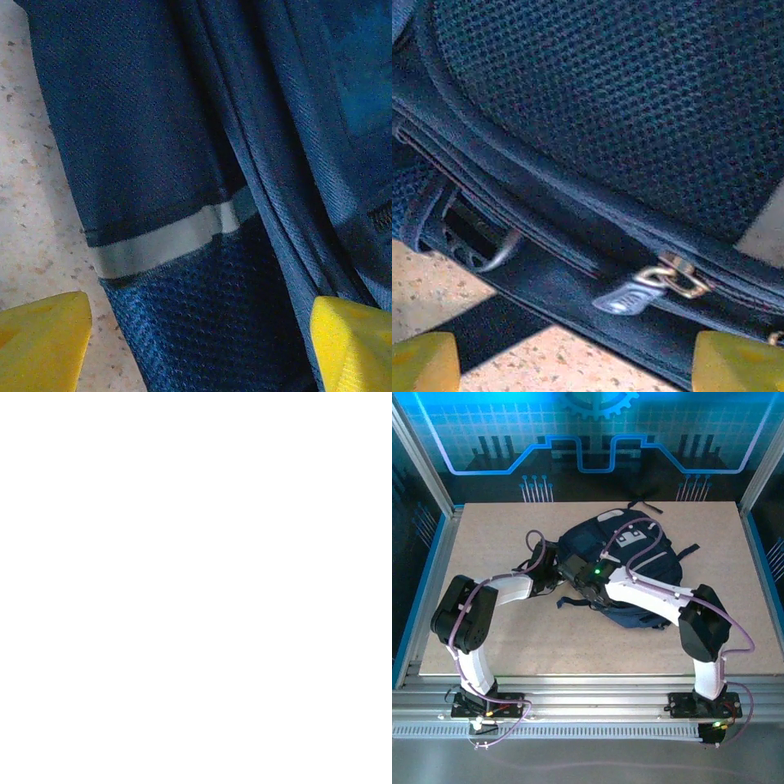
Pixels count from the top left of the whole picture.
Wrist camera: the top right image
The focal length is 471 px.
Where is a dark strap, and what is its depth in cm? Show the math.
Location: (490, 325)
Edges: (477, 305), (502, 352)
Span in pixels = √((502 - 477)² + (352 - 305)²) = 53 px
Real span ≈ 2.4 cm
Distance = focal length × real span / span in pixels = 471 × 2.4 / 53 = 21.3 cm
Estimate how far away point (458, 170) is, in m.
0.14
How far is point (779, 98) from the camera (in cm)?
10.1
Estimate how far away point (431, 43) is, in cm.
12.7
